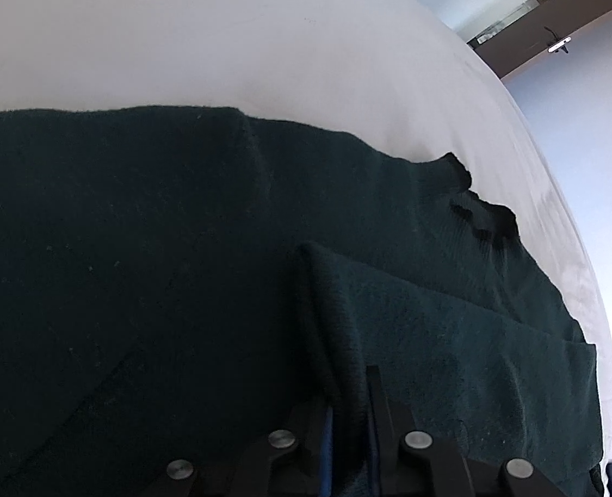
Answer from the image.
<question>depth from camera for the spot at (214, 293)
No need to be exact.</question>
<answer>It's roughly 4 inches from the lens.</answer>
<question>what depth is the spot at (146, 328) at
No need to be exact.</question>
<answer>Approximately 3 inches.</answer>
<question>How far off is the spot at (557, 465) from whoever took this picture? No need to be exact.</question>
<answer>Its depth is about 6 inches.</answer>
<question>Camera-to-spot at (234, 236) range? No need to be exact.</question>
<answer>Around 5 inches.</answer>
<question>Say which is nearer to the lens: the spot at (565, 67) or the spot at (131, 95).</question>
<answer>That's the spot at (131, 95).</answer>
<question>Distance of the spot at (131, 95) relative to the spot at (418, 243)? No need to be exact.</question>
<answer>Just about 6 inches.</answer>
<question>From the camera's point of view, is the spot at (418, 243) more than 10 inches away? Reply YES or NO.</question>
<answer>NO</answer>
<question>Any idea how far the spot at (146, 328) is from the spot at (214, 293)? No need to be exact.</question>
<answer>I'd say 1 inch.</answer>
